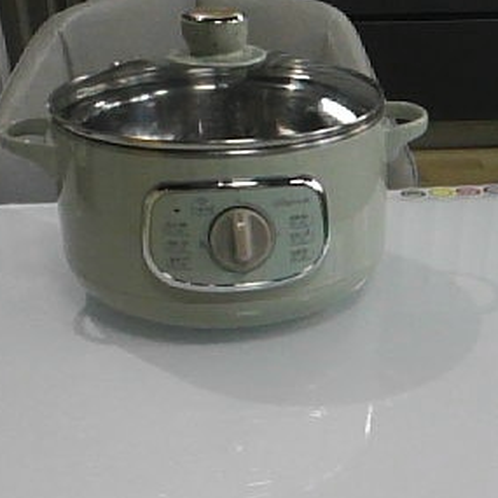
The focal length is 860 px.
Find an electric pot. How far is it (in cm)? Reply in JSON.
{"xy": [214, 208], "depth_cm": 53.4}
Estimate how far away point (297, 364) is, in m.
0.582
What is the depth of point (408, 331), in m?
0.621
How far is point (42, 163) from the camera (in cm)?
59.3
